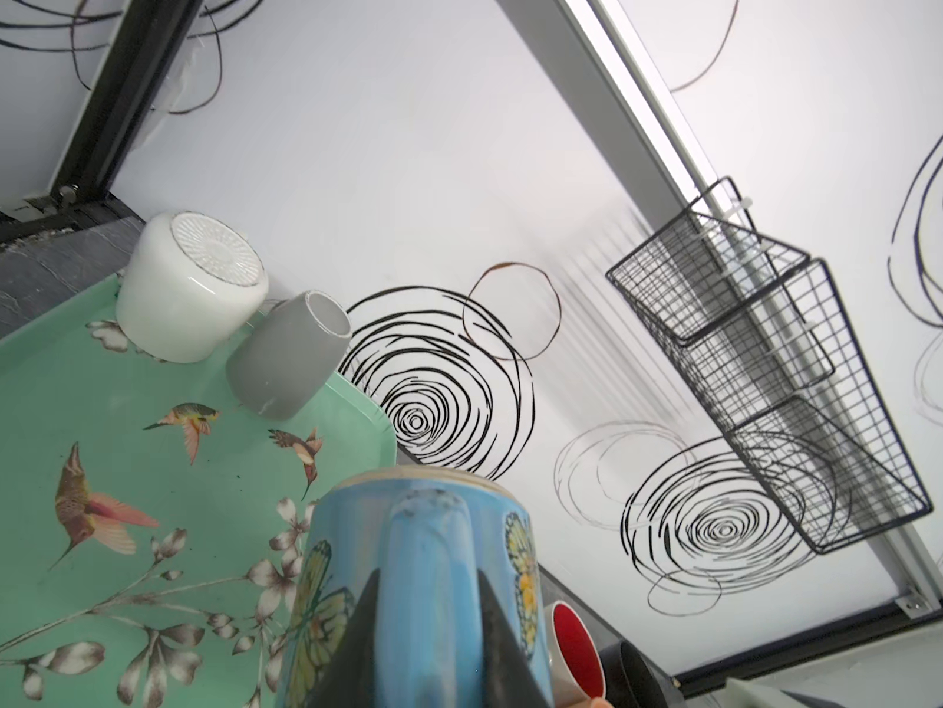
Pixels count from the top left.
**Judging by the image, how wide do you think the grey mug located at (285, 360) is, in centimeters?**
7.5 centimeters.

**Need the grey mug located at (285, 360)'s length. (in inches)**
4.7 inches.

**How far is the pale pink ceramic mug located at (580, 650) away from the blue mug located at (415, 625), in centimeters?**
46.2 centimeters.

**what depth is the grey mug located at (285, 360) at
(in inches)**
13.4 inches.

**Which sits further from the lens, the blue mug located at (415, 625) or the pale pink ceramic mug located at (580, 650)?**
The pale pink ceramic mug.

